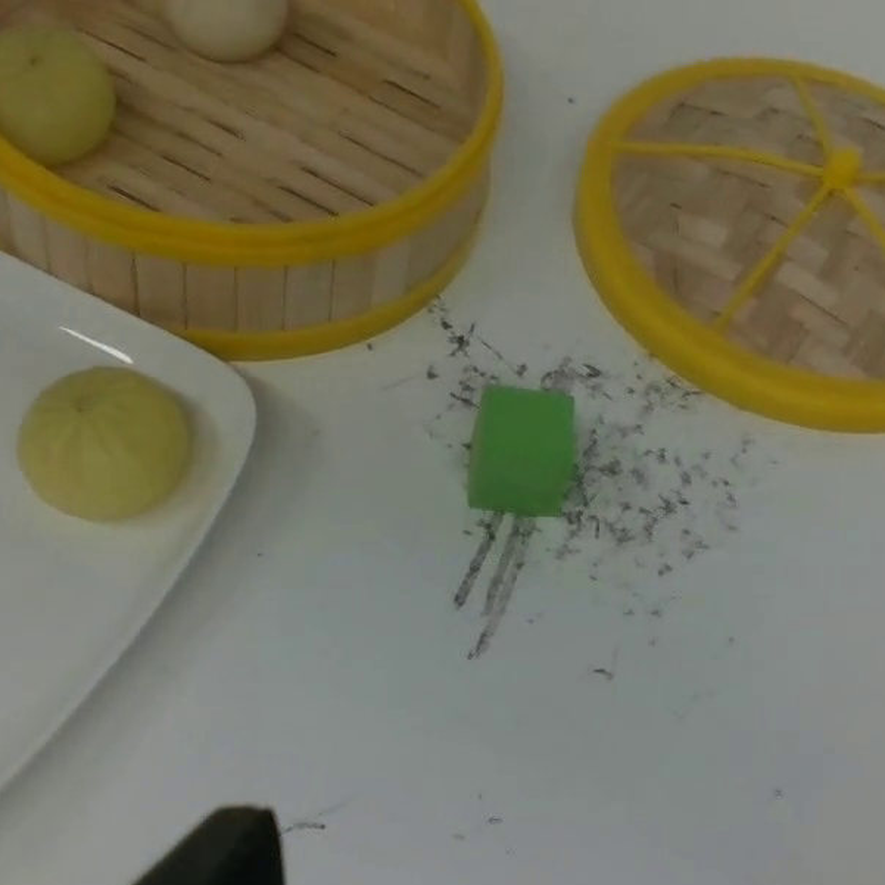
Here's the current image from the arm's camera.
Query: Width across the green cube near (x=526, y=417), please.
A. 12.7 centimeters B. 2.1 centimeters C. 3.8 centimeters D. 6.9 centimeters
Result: C. 3.8 centimeters
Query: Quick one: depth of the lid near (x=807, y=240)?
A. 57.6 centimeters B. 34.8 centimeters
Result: A. 57.6 centimeters
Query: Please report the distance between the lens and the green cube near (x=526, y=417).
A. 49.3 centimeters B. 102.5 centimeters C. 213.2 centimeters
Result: A. 49.3 centimeters
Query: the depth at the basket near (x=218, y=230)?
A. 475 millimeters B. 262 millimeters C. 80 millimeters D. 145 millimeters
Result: A. 475 millimeters
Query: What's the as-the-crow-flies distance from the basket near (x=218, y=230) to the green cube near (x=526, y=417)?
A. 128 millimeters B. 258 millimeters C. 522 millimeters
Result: A. 128 millimeters
